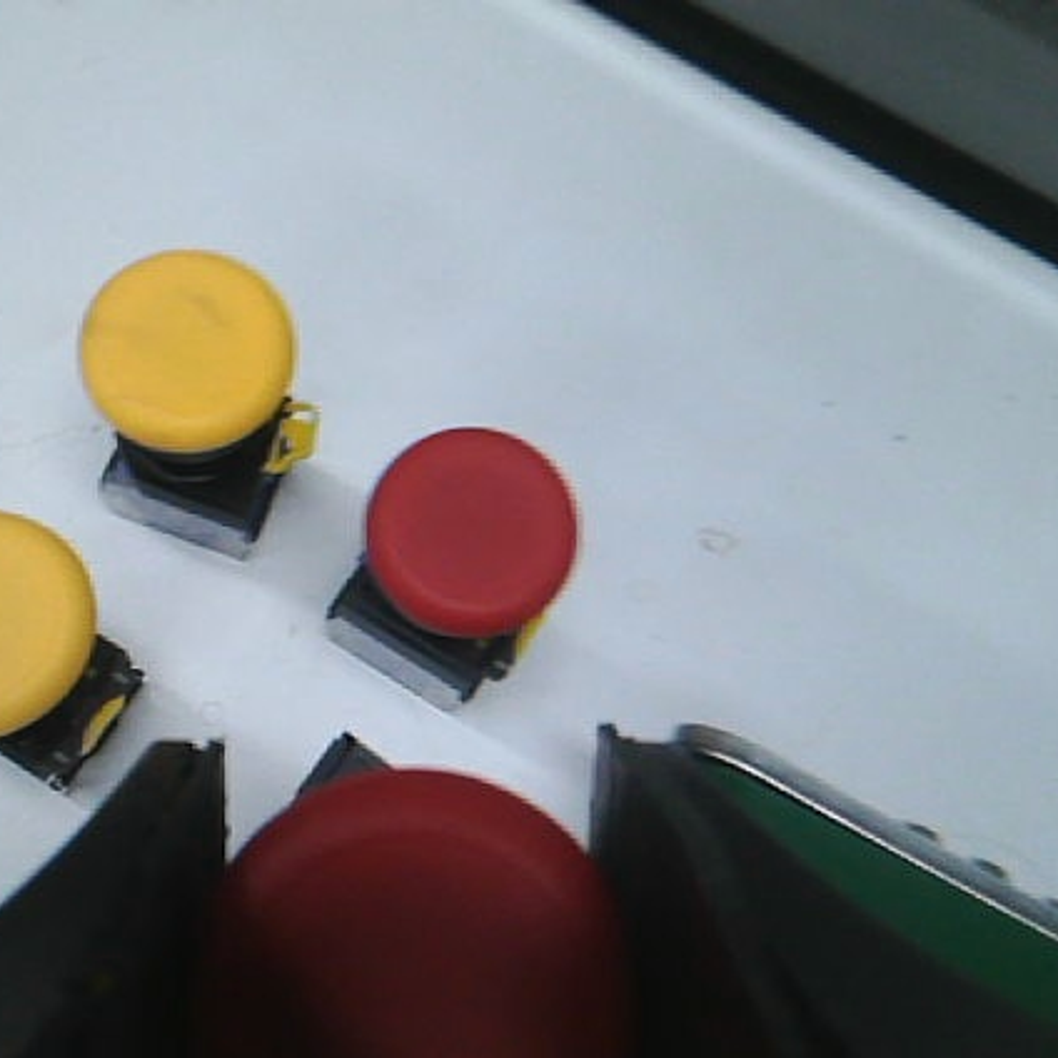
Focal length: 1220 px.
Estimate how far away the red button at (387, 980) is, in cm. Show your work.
Physical span ≈ 3.6 cm
Opposite edges: (198, 980), (625, 980)
Span in the image = 625 - 198 = 427 px
Depth = focal length * physical span / span in the image = 1220 * 3.6 / 427 = 10.3 cm
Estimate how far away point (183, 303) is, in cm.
21.8
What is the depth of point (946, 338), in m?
0.320
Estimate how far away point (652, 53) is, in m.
0.337
